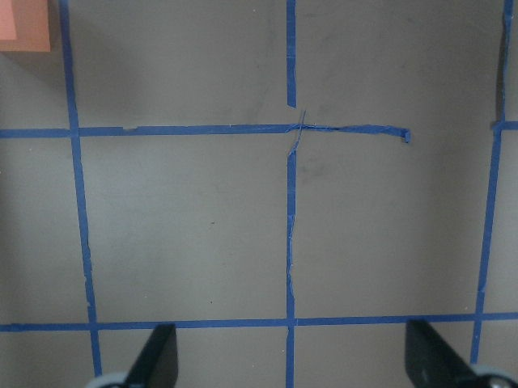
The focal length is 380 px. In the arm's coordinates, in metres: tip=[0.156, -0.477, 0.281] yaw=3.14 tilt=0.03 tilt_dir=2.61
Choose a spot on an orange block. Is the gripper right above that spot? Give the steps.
Orange block: pixel (29, 12)
Going straight down, the gripper lands at: (267, 215)
Gap right in the picture ≈ -0.229 m
Gap up in the picture ≈ 0.217 m
Picture right, in the arm's axes = (cos(yaw), sin(yaw)) = (cos(3.14), sin(3.14)) = (-1.000, 0.002)
Picture up, in the arm's axes = (-sin(yaw), cos(yaw)) = (-0.002, -1.000)
Move = gap right · picture right + gap up · picture up = -0.229 · (-1.000, 0.002) + 0.217 · (-0.002, -1.000) = (0.229, -0.217) m
New position = tip + move = (0.156, -0.477) + (0.229, -0.217) = (0.385, -0.694) m
Distance to move = √(0.229² + (-0.217)²) = 0.315 m
Lined up (within 0.02 m)? 0.315 ≥ 0.02, so no
